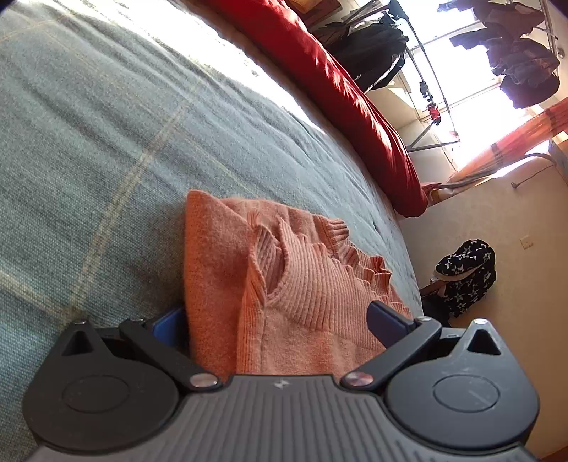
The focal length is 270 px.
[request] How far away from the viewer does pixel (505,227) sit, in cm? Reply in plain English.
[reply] Approximately 135.4 cm.
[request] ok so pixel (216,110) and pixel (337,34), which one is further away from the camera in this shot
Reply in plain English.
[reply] I think pixel (337,34).
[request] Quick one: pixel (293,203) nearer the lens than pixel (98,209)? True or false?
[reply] false
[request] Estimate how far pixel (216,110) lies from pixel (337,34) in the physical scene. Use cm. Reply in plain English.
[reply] About 174.1 cm.
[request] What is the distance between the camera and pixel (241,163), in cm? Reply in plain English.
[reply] It's 22.9 cm away.
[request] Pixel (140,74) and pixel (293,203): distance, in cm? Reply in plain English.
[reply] Around 19.6 cm, point to point.
